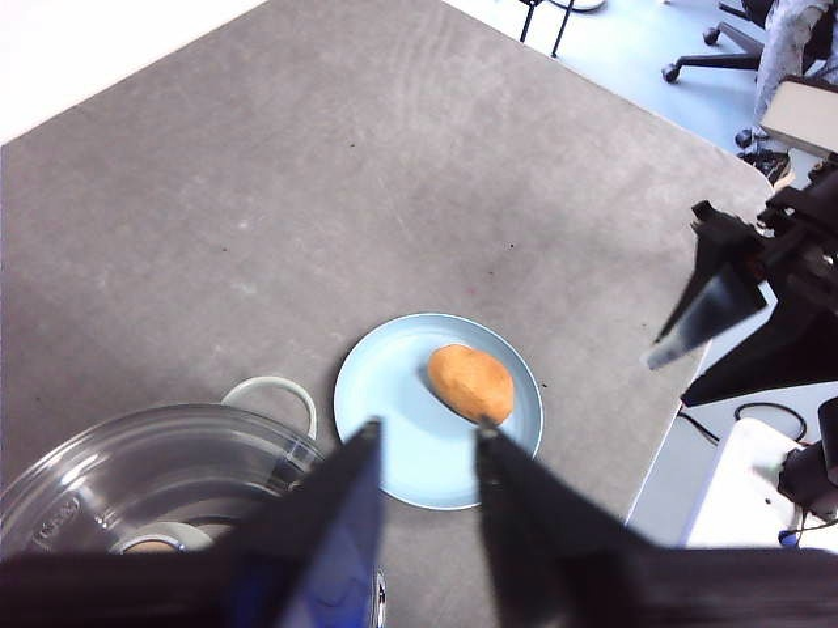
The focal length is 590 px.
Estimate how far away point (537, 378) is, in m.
0.610
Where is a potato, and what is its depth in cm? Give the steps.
Position in the image: (469, 378)
Edges: (428, 361), (512, 403)
Apparent size = sqrt((512 - 428)^2 + (403 - 361)^2) = 94 px
Real size: about 8.8 cm
Depth = focal length * real size / apparent size = 590 * 8.8 / 94 = 55.2 cm
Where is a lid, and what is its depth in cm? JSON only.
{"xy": [161, 478], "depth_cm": 41.4}
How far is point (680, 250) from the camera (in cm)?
73.0
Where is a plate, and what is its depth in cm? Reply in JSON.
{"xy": [382, 380], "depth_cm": 58.4}
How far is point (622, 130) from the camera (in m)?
0.836
